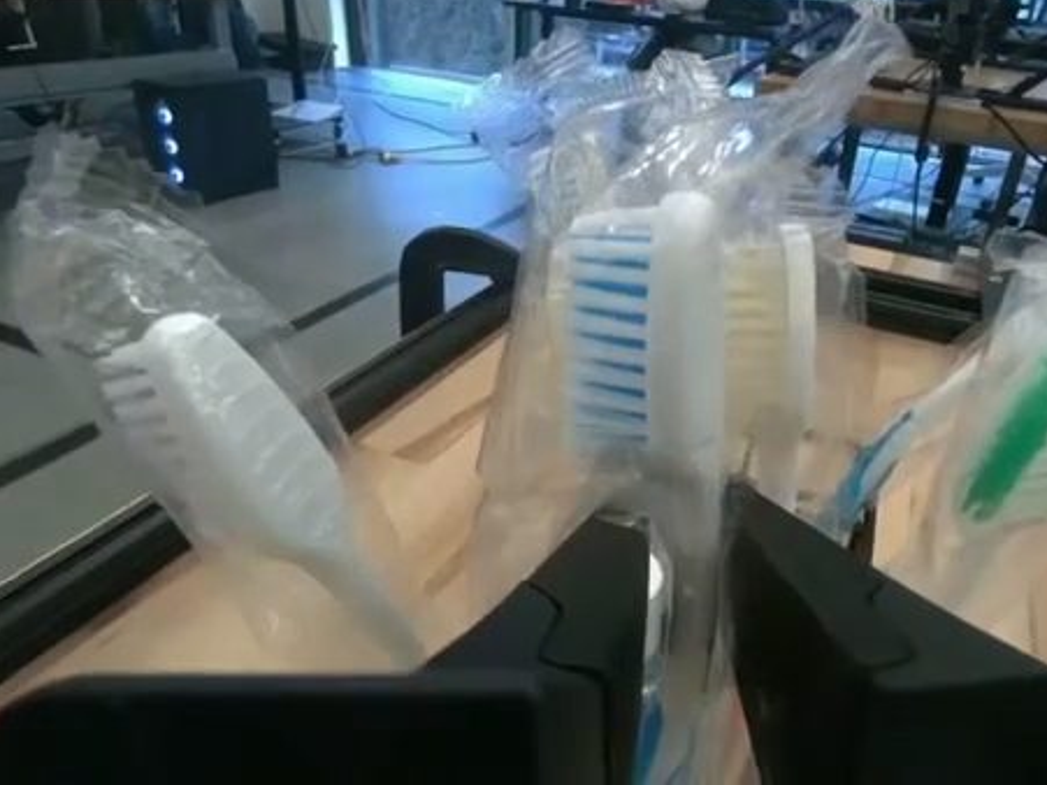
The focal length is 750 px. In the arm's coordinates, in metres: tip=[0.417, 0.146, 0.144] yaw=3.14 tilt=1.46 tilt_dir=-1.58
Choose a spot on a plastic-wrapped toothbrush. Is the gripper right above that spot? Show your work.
Plastic-wrapped toothbrush: at (681, 319)
Going straight down, the gripper lands at: (687, 505)
Error right in the picture ≈ -0.005 m
Error up in the picture ≈ -0.006 m (as if seen from straight overhead; perspective puts the point's pixel above the landing spot)
Picture right, in the arm's axes = (cos(yaw), sin(yaw)) = (cos(3.14), sin(3.14)) = (-1.000, 0.002)
Picture up, in the arm's axes = (-sin(yaw), cos(yaw)) = (-0.002, -1.000)
Move = error right × picture right + error up × picture up = -0.005 × (-1.000, 0.002) + (-0.006) × (-0.002, -1.000) = (0.005, 0.006) m
Target = tip + move = (0.417, 0.146) + (0.005, 0.006) = (0.422, 0.152) m
Distance to move = √(0.005² + 0.006²) = 0.008 m
Lined up (within 0.02 m)? 0.008 < 0.02, so yes
